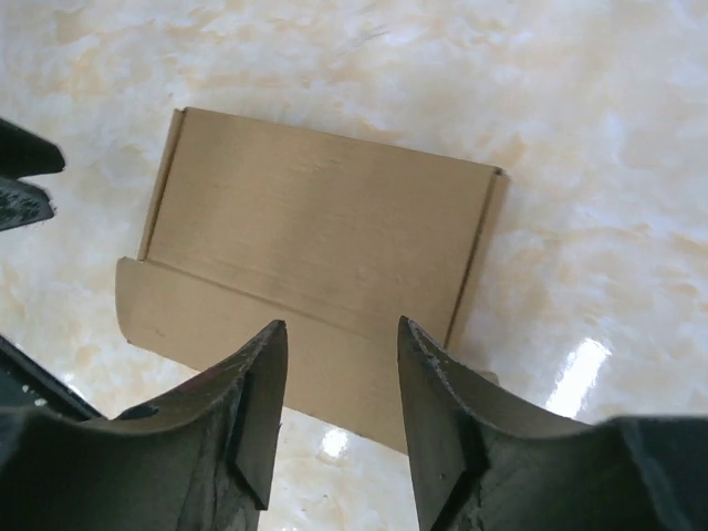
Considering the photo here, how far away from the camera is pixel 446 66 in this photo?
0.25 m

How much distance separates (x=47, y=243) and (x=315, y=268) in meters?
0.25

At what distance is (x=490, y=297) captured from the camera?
24.0 centimetres

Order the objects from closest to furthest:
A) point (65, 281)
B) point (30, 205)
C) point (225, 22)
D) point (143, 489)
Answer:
point (143, 489), point (30, 205), point (225, 22), point (65, 281)

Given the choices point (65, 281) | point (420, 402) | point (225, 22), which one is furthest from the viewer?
point (65, 281)

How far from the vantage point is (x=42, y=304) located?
33.3 centimetres

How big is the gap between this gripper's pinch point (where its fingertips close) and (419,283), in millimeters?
62

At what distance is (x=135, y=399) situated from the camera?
0.30 meters

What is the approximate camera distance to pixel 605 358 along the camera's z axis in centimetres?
22.2

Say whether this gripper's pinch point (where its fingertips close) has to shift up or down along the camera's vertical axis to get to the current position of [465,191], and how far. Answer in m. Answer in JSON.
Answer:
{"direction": "up", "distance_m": 0.055}

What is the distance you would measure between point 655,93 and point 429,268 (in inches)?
6.03

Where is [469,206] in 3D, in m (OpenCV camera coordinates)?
(0.052, -0.028, 0.194)

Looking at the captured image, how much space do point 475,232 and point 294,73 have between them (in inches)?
6.63

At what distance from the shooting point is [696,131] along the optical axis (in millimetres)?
216

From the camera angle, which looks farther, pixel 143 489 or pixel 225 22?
pixel 225 22

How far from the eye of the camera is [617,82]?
0.23 m

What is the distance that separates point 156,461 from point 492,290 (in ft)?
0.71

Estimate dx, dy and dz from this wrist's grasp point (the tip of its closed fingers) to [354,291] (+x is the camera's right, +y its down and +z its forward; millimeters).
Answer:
(4, -9, 59)

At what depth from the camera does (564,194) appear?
232 millimetres

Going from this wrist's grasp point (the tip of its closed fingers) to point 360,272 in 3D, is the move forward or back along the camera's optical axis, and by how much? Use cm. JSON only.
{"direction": "forward", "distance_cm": 5.9}

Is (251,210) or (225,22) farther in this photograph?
(225,22)

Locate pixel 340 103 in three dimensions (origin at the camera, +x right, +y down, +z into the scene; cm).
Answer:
(-0.9, -10.4, 27.0)

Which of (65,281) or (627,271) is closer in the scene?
(627,271)

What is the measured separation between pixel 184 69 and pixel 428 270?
0.773 ft

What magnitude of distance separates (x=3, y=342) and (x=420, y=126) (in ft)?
1.19

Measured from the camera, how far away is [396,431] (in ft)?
0.68

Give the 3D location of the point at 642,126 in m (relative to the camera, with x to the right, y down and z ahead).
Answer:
(0.150, -0.074, 0.222)
